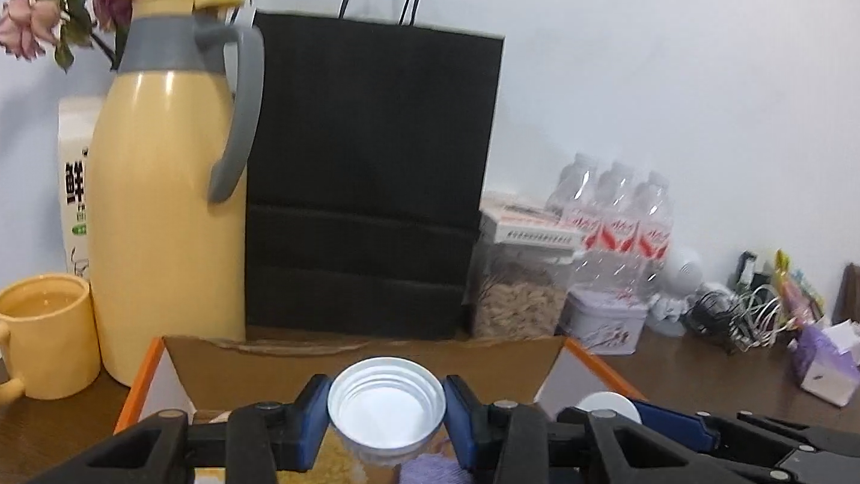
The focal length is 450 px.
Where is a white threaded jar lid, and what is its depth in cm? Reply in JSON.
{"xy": [386, 408], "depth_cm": 13.3}
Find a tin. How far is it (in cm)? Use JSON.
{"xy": [604, 321], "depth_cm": 48.0}
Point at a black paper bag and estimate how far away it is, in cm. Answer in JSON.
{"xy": [367, 174], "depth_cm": 43.5}
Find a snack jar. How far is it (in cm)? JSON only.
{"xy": [517, 294], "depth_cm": 46.6}
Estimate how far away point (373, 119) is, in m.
0.419
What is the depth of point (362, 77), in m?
0.406
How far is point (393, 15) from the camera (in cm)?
47.5
